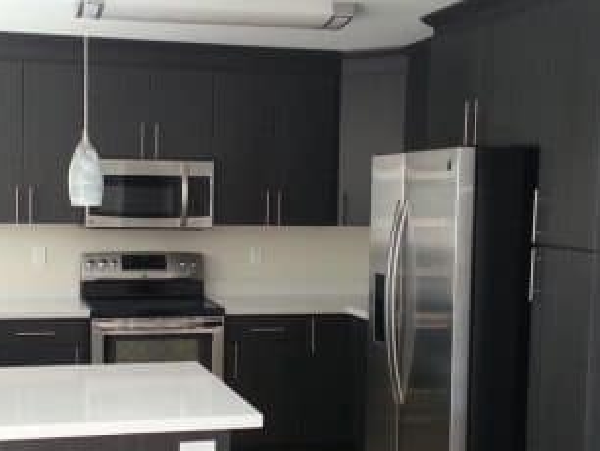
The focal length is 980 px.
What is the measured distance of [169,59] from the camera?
5539mm

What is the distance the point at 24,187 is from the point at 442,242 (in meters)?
2.52

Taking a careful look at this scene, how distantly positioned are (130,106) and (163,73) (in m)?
0.27

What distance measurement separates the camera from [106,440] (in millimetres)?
2815

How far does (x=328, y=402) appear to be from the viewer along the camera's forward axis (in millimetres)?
5608

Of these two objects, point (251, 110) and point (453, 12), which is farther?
point (251, 110)

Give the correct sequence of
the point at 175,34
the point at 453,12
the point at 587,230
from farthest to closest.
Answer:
the point at 175,34, the point at 453,12, the point at 587,230

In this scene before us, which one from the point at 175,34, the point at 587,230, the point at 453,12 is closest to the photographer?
the point at 587,230

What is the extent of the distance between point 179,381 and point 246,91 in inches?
108

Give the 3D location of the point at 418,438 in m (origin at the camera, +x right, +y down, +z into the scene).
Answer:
(0.50, 0.90, 4.15)

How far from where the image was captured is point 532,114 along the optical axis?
386cm

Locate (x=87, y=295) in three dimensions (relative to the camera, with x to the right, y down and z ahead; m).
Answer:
(-1.25, 0.41, 5.65)

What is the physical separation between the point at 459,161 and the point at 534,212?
1.15 feet

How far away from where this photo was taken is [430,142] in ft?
15.4

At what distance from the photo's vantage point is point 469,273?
3.83 metres

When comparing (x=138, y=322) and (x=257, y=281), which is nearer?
(x=138, y=322)

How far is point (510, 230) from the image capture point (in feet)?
12.7

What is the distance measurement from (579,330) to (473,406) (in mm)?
568

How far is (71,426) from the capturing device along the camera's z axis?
8.78 feet

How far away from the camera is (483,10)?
13.9 ft

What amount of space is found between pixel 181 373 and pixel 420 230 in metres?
1.24

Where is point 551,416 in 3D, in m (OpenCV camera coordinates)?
(0.93, 0.71, 3.69)

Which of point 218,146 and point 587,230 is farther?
point 218,146
